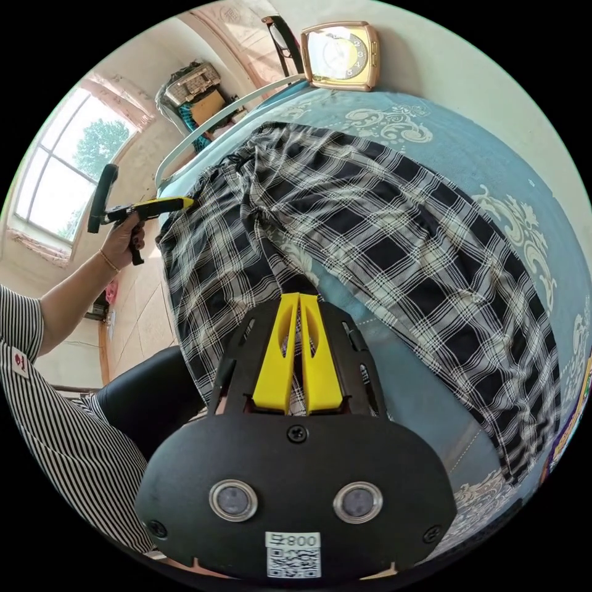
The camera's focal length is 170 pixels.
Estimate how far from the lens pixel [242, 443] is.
~1.6 inches.
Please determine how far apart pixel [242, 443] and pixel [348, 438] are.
~1.3 inches.
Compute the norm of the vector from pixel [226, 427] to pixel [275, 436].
~0.7 inches.
